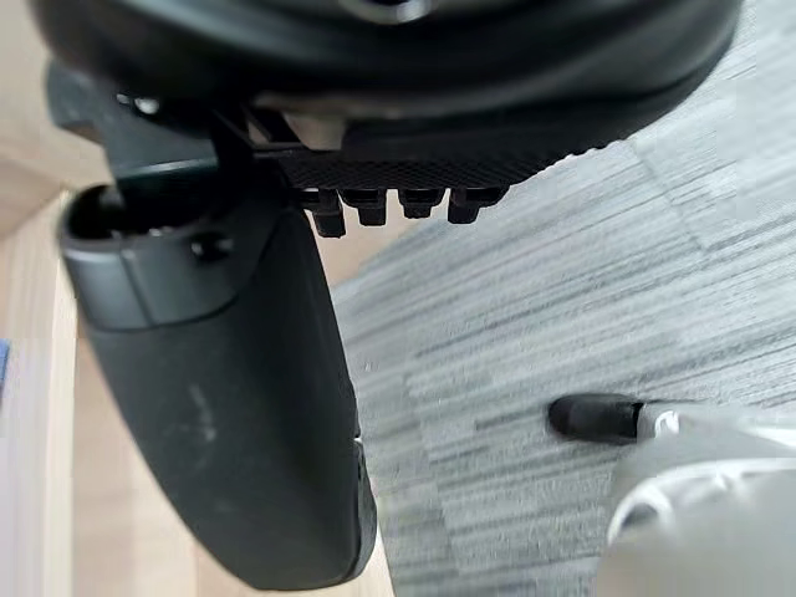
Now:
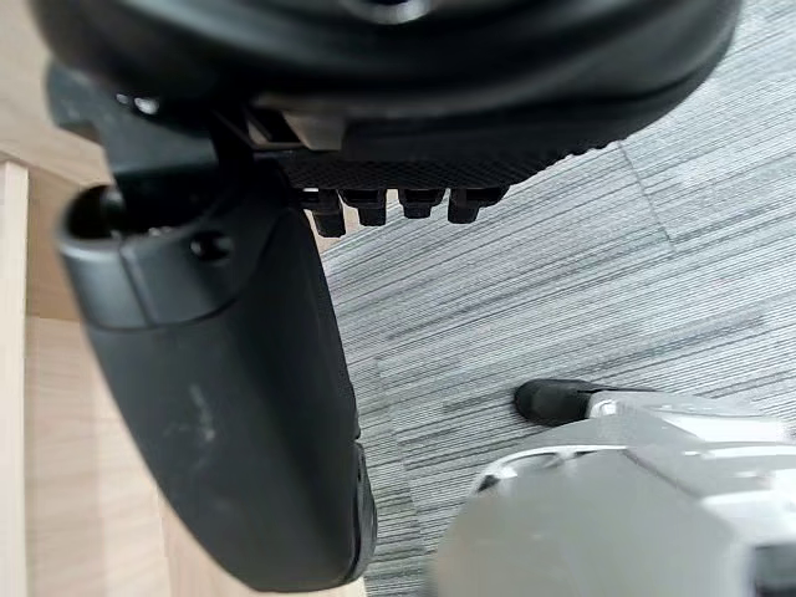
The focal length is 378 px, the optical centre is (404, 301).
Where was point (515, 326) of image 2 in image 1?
[546, 340]
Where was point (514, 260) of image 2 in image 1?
[541, 275]
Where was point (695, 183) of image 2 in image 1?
[724, 192]
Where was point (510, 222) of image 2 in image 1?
[535, 238]
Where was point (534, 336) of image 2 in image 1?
[566, 350]
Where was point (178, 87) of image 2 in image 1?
on the gripper
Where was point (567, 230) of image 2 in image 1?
[595, 243]
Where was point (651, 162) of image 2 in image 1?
[677, 174]
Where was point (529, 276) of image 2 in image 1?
[557, 290]
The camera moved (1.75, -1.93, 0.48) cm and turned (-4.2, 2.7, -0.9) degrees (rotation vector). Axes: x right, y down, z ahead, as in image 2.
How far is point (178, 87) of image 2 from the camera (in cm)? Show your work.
In image 1: it moves with the camera, so can't triangulate
Depth by eye ≈ 4.5 cm
